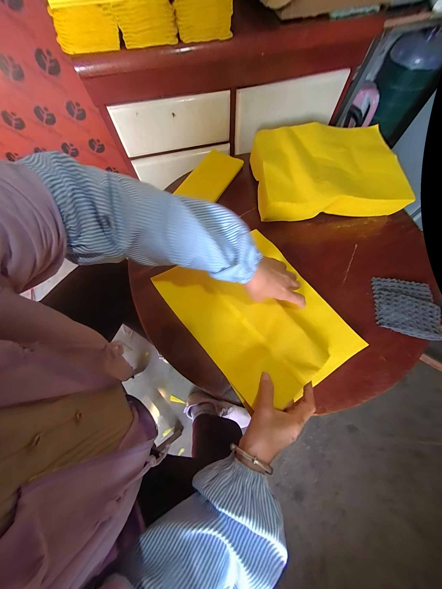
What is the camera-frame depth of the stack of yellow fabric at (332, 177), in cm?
51.8
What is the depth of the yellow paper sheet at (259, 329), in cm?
39.8
